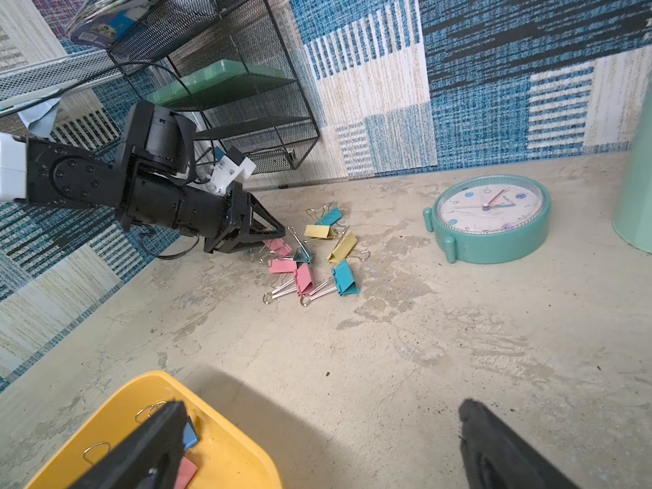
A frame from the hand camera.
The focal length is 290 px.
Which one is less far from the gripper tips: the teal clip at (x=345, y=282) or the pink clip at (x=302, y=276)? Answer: the teal clip
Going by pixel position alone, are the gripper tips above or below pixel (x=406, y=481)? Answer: above
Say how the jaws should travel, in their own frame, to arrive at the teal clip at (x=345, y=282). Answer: 0.028 m right, 0.110 m down and 0.261 m forward
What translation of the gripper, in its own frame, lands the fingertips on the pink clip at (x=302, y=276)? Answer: 0.031 m left, 0.126 m down and 0.302 m forward
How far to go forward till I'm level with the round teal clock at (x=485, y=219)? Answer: 0.263 m
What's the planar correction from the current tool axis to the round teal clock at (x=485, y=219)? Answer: 0.191 m right and 0.029 m down
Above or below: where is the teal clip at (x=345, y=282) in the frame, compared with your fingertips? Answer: above
